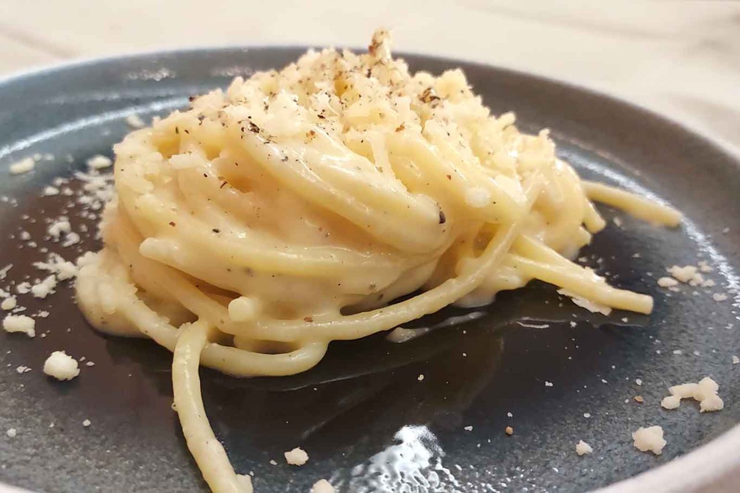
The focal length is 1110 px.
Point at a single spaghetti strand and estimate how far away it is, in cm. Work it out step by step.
Location: (633, 203)
Edge pixels: (581, 182), (680, 221)
Apparent span = sqrt((680 - 581)^2 + (221 - 182)^2) = 106 px
Actual span: about 2.3 cm
Distance from the camera = focal length * actual span / apparent span = 1110 * 2.3 / 106 = 24.1 cm
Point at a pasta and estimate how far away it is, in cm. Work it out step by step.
Location: (329, 221)
Edge pixels: (81, 269), (676, 211)
Apparent span = sqrt((676 - 81)^2 + (269 - 211)^2) = 598 px
Actual span: about 10.7 cm
Distance from the camera = focal length * actual span / apparent span = 1110 * 10.7 / 598 = 19.9 cm
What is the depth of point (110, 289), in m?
0.197
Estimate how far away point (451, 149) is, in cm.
20.3
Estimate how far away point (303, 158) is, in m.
0.191
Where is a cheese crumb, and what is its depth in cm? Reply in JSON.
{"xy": [696, 395], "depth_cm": 18.8}
